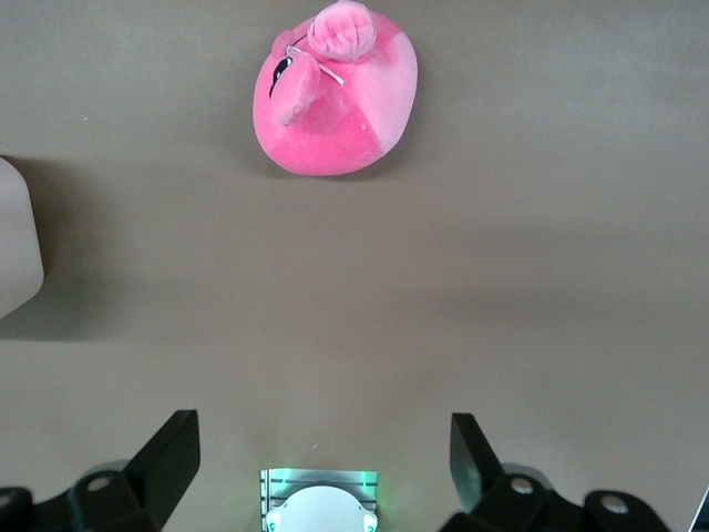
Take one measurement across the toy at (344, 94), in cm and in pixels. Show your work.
Real span: about 15.3 cm
Edges: (264, 63), (408, 119)
Apparent span = sqrt((408 - 264)^2 + (119 - 63)^2) = 155 px
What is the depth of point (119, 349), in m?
0.62
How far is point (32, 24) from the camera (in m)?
0.48
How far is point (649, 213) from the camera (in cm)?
57.2
